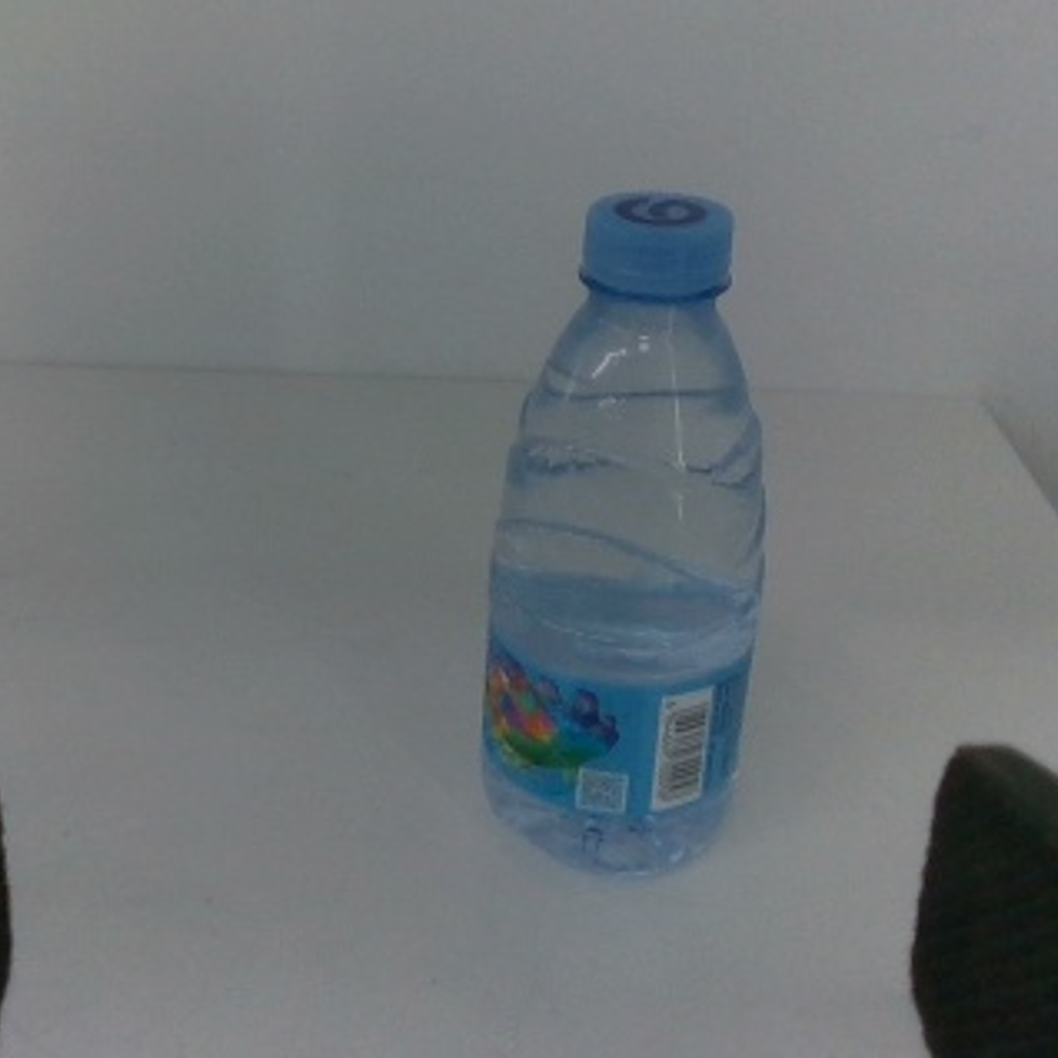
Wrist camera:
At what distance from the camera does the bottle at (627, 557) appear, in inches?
~13.5 in
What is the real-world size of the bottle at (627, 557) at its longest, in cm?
~16.5 cm
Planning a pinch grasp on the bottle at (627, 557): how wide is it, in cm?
~6.2 cm
